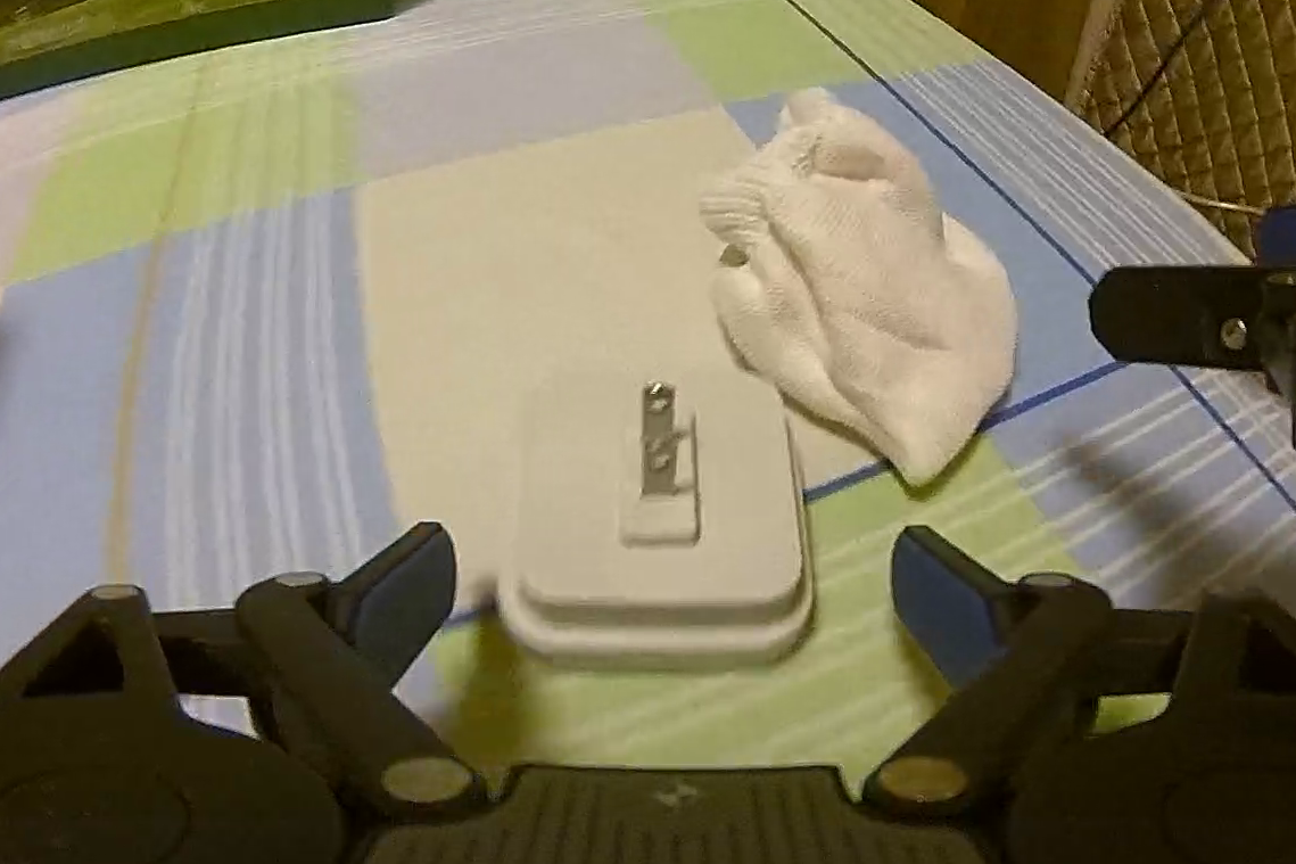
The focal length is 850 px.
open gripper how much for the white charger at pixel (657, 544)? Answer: 6 cm
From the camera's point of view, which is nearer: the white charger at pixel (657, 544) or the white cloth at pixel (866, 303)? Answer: The white charger
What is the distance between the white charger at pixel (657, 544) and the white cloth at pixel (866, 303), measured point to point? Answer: 8 cm
